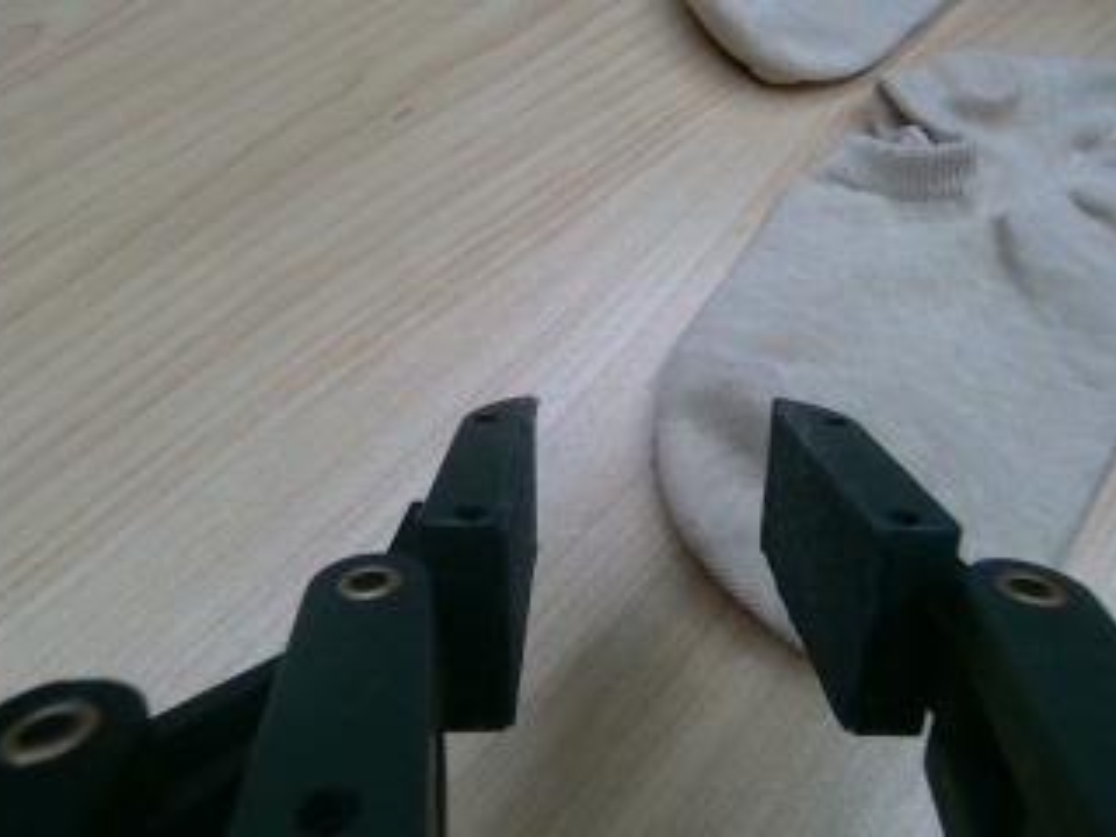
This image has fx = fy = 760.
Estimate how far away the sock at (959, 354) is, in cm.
15.9
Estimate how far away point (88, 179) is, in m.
0.192
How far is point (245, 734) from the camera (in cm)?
6.6
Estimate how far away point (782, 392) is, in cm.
15.3
